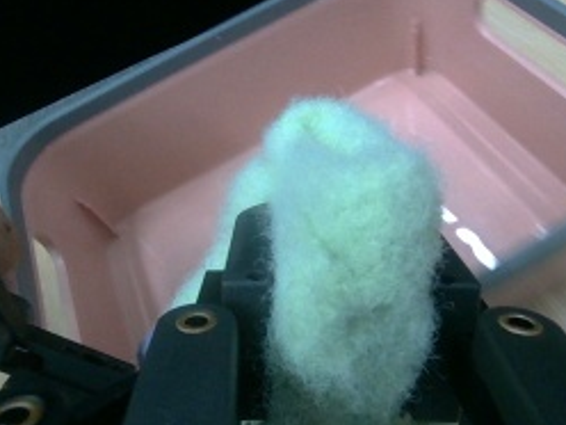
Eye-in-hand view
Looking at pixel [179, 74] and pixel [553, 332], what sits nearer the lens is pixel [553, 332].
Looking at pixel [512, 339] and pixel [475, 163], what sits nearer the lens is pixel [512, 339].
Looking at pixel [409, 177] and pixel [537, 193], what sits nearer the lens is pixel [409, 177].
